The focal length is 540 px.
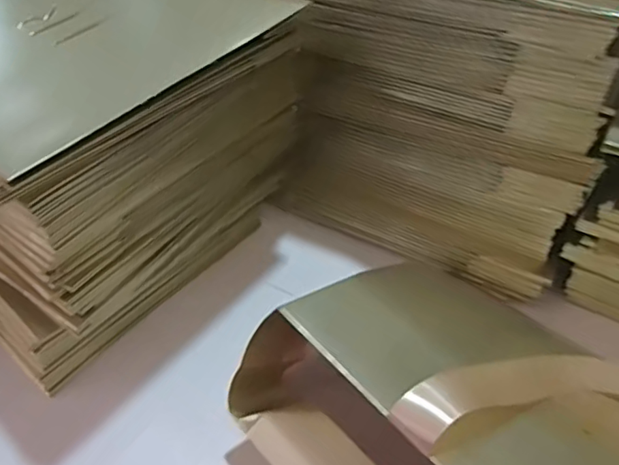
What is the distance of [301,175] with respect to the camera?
0.59 metres

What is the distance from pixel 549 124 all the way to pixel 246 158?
24.9 cm

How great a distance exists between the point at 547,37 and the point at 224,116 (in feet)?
0.79

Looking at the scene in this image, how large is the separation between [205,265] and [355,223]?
16.5 cm

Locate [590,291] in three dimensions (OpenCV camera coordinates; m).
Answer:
(0.241, 0.050, 0.563)

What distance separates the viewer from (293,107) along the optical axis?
1.706 ft

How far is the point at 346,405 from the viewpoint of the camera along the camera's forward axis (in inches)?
16.74

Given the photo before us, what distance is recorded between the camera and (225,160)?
1.512ft

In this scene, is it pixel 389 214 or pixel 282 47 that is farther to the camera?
pixel 389 214

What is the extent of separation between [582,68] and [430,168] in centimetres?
15.6

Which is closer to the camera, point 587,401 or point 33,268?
point 33,268

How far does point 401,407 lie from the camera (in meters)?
0.30

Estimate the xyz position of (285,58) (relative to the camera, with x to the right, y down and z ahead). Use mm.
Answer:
(-24, -154, 478)

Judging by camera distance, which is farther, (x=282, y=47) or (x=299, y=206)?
(x=299, y=206)

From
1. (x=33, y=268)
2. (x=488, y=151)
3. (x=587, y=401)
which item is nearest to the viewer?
(x=33, y=268)

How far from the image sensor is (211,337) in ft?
1.57

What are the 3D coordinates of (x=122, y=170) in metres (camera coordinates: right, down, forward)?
(-0.128, -0.042, 0.352)

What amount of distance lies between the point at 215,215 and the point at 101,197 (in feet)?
0.50

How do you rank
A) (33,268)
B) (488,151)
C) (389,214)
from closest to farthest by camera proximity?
(33,268)
(488,151)
(389,214)

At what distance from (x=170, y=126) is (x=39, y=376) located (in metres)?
0.23

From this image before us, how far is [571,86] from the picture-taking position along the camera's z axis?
451 millimetres

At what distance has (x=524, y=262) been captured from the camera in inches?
22.10

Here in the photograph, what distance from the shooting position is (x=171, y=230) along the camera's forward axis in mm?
434
